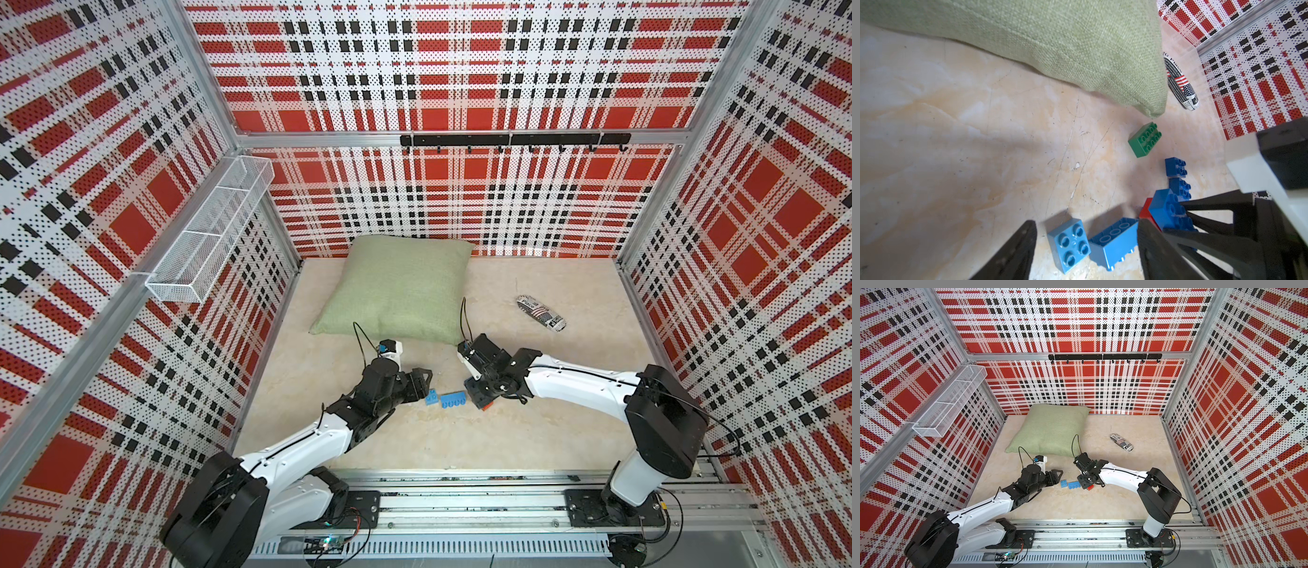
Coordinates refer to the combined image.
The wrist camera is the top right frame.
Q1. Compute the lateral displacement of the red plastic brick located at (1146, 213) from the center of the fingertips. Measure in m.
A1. right by 0.075

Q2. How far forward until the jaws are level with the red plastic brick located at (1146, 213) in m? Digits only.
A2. 0.072

